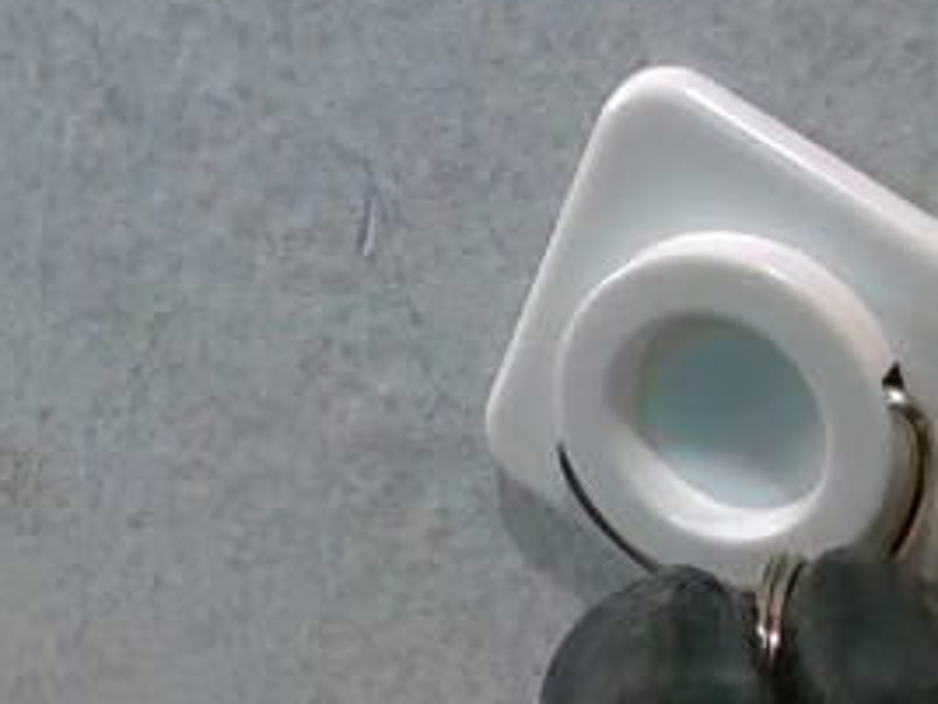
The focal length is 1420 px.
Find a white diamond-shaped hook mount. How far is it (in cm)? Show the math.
Pixel: (764, 362)
Opposite edges: (647, 558), (878, 186)
Size in the image = sqrt((878 - 647)**2 + (558 - 186)**2) = 438 px
Actual size ~ 3.5 cm
Depth = focal length * actual size / size in the image = 1420 * 3.5 / 438 = 11.3 cm
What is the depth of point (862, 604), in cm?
10.4
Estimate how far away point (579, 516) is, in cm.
12.8
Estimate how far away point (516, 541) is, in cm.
13.7
